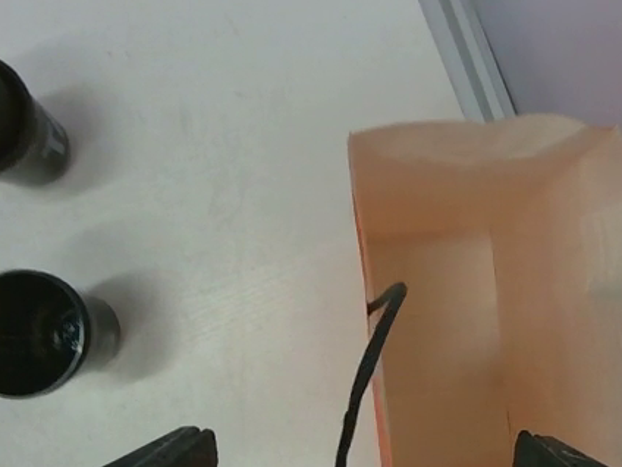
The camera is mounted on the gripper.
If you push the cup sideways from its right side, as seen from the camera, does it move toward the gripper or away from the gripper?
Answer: Away from the gripper.
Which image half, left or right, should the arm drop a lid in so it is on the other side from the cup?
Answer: Right.
